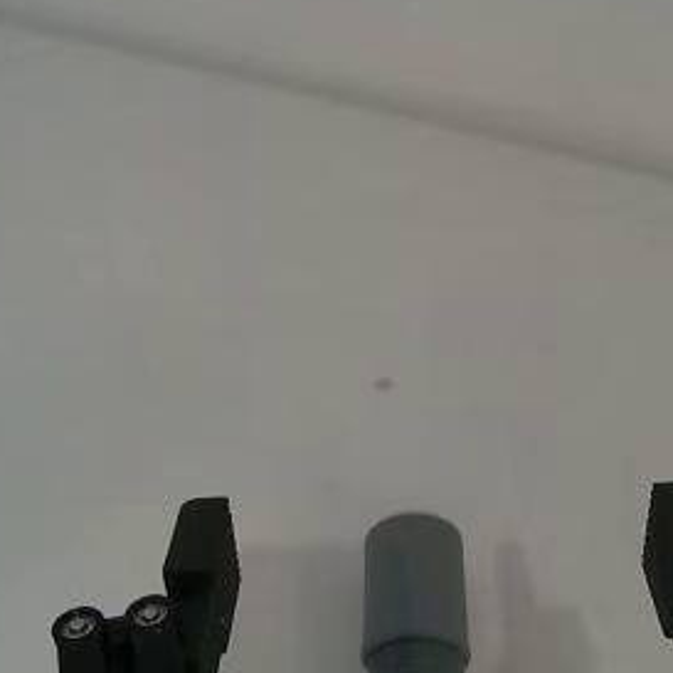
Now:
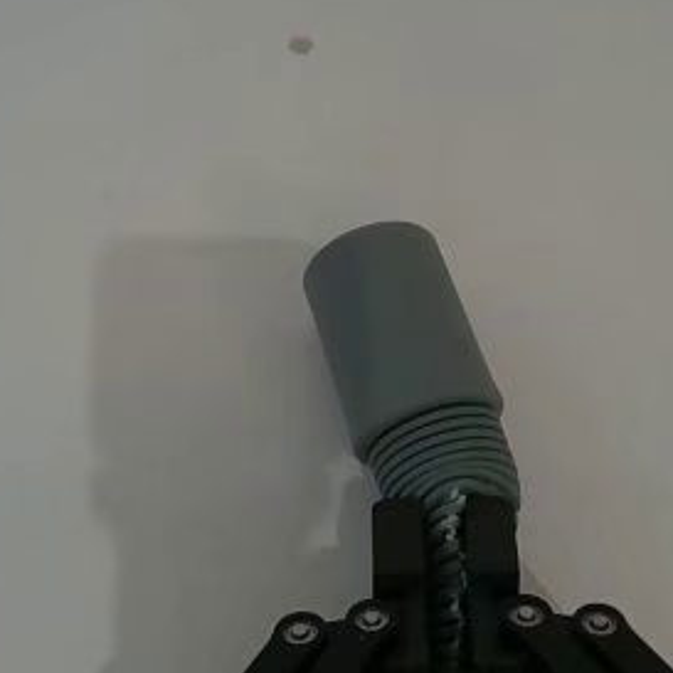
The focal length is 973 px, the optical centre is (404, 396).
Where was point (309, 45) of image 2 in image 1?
[390, 384]
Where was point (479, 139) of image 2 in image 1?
[507, 456]
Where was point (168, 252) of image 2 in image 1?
[280, 530]
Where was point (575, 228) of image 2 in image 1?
[574, 523]
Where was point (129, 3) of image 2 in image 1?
[266, 354]
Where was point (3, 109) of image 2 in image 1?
[175, 425]
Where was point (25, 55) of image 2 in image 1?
[193, 388]
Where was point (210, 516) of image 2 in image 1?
out of view
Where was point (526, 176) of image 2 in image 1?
[540, 484]
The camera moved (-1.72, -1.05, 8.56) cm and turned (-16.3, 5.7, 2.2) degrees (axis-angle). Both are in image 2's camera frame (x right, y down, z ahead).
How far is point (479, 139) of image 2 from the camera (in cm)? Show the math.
Same point in image 1: (507, 456)
Lens distortion: small
Without the rotation = (507, 456) rotated by (16.3, -5.7, -2.2) degrees = (407, 174)
Disparity in x = 407 − 479 = -72 px
Pixels from centre = 407 − 404 = 3 px
Depth = (focal length × move right − pixels from centre × move ahead) ÷ disparity = (973 × (-1.72) − 3 × 8.56) ÷ (-72) = (-1673.56 − 25.68) ÷ (-72) = -1699.24 ÷ (-72) = 23.6 cm
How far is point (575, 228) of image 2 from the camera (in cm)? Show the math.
Same point in image 1: (574, 523)
Lens distortion: small
Without the rotation = (574, 523) rotated by (16.3, -5.7, -2.2) degrees = (475, 240)
Disparity in x = 475 − 575 = -100 px
Pixels from centre = 475 − 404 = 71 px
Depth = (focal length × move right − pixels from centre × move ahead) ÷ disparity = (973 × (-1.72) − 71 × 8.56) ÷ (-100) = (-1673.56 − 607.76) ÷ (-100) = -2281.32 ÷ (-100) = 22.8 cm
